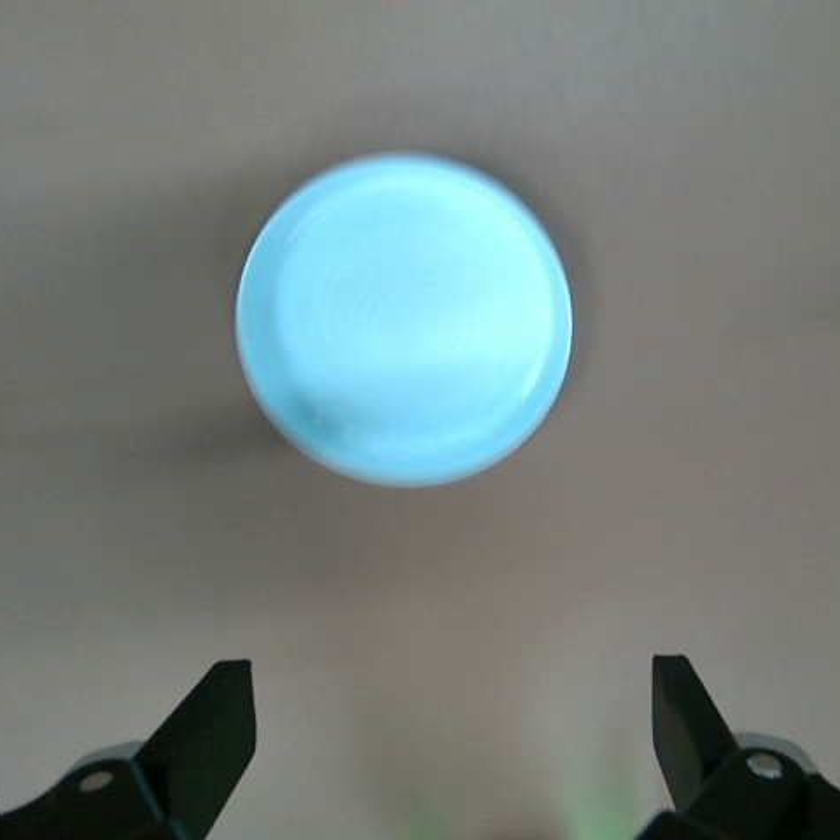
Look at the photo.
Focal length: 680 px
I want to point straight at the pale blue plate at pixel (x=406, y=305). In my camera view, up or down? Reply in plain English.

It's up.

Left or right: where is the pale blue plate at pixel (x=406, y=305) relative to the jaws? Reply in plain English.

Left, I think.

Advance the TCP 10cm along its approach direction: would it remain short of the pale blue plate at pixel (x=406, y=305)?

yes

